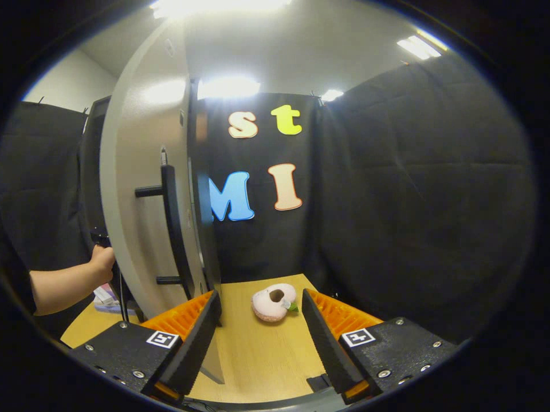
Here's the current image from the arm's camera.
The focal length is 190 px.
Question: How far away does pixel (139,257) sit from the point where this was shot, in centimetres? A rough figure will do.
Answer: 11

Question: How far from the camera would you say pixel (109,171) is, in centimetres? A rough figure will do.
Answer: 9

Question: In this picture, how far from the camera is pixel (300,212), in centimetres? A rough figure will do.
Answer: 97

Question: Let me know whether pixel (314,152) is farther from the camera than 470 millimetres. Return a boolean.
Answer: true

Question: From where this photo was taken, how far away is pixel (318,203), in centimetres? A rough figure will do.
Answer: 101

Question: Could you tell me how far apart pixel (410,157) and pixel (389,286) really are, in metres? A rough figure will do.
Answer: 0.65

